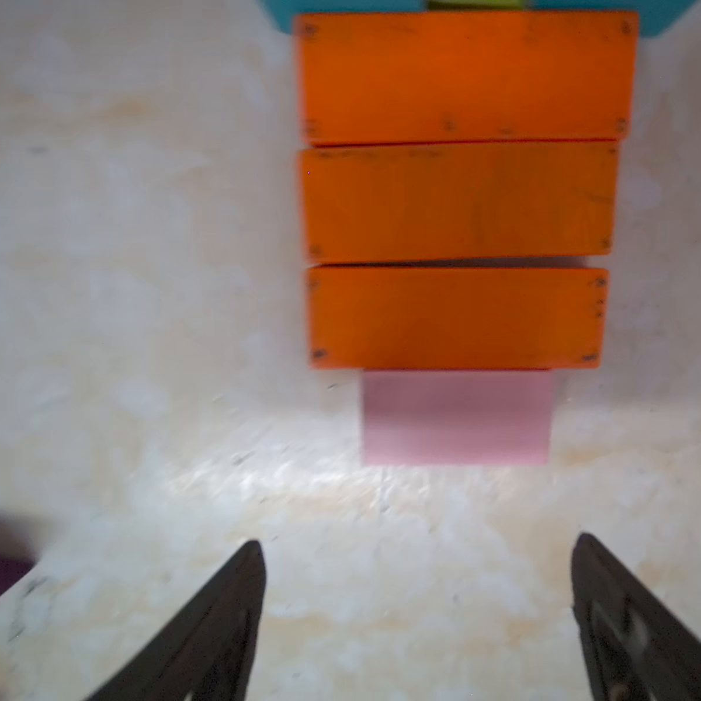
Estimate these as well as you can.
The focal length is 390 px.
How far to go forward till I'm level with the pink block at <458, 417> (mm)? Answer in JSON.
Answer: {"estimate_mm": 43}
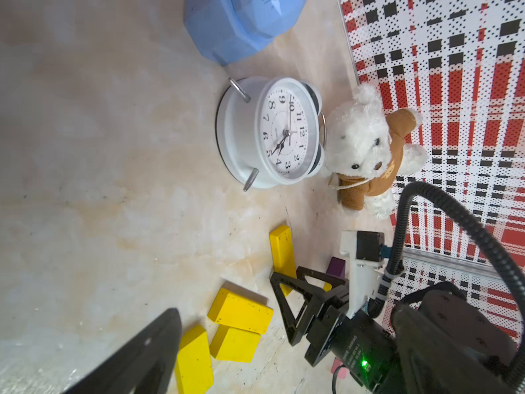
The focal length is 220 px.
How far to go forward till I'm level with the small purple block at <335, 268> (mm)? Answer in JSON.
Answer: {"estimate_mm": 258}
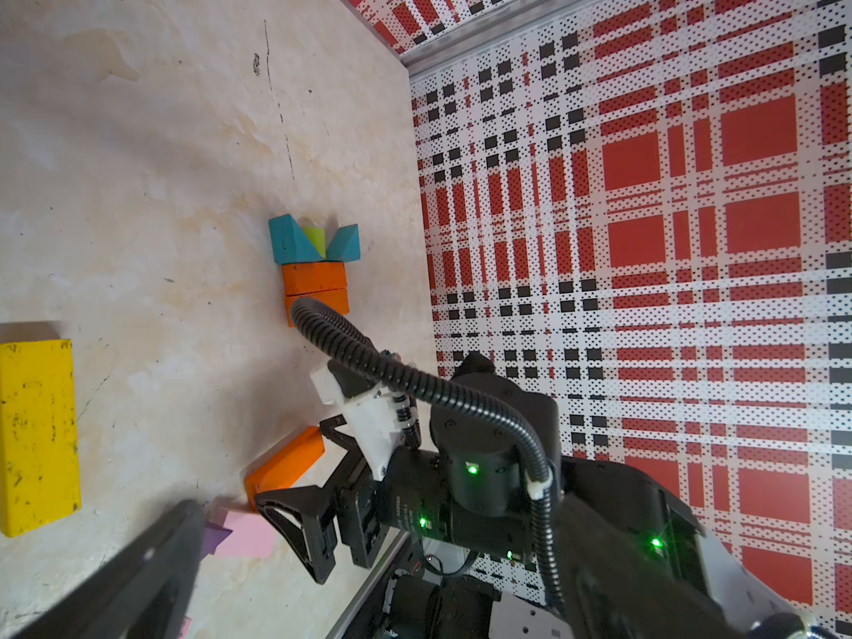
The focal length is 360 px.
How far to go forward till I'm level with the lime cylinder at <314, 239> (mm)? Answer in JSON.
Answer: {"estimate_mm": 310}
